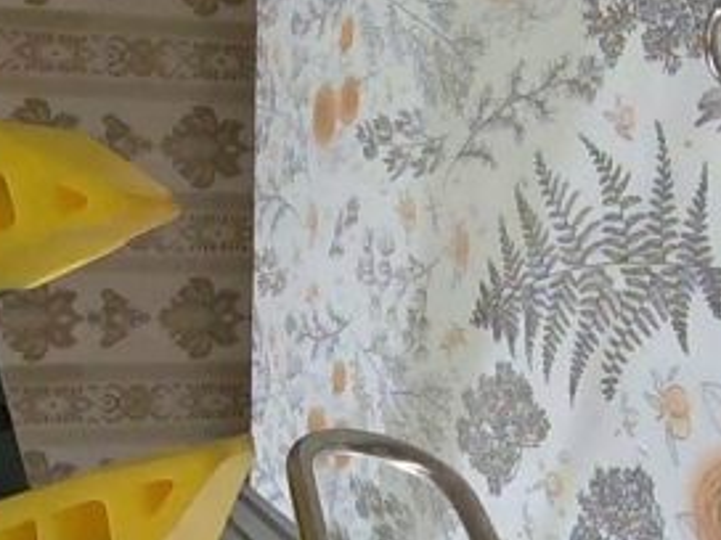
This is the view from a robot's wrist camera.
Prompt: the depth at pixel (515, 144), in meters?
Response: 0.447 m

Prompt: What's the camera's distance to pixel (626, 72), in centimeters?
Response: 37.9 cm

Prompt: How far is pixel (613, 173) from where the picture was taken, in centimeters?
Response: 38.6 cm

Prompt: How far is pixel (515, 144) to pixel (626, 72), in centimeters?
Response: 7.6 cm

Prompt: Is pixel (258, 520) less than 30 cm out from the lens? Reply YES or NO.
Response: NO

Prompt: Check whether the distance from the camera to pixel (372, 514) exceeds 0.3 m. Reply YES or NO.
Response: YES

